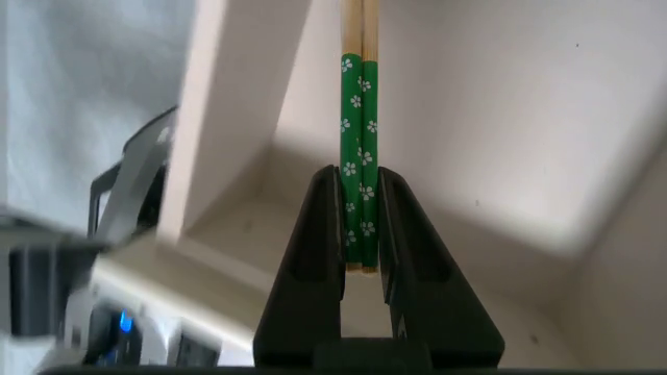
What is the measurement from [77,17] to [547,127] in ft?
3.198

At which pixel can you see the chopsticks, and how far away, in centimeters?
[359,104], 12.0 centimeters

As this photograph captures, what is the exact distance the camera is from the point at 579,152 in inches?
11.61

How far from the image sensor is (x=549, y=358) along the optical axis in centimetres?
26.2

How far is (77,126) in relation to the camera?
2.880 feet

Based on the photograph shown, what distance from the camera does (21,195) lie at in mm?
1010

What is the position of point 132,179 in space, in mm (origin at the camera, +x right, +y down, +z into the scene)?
(-332, -13, 563)

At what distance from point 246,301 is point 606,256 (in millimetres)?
299

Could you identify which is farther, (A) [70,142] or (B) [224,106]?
(A) [70,142]

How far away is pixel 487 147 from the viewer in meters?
0.310

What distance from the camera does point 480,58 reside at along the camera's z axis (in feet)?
0.953

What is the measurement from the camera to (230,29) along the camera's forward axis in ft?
0.678

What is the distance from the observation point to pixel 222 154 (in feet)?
0.865

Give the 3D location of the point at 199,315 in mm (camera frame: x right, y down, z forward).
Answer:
(-85, 82, 217)

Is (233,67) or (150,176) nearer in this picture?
(233,67)

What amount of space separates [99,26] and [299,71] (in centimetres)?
71.4

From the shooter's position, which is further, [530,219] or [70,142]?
[70,142]

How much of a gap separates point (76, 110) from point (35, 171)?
263 mm
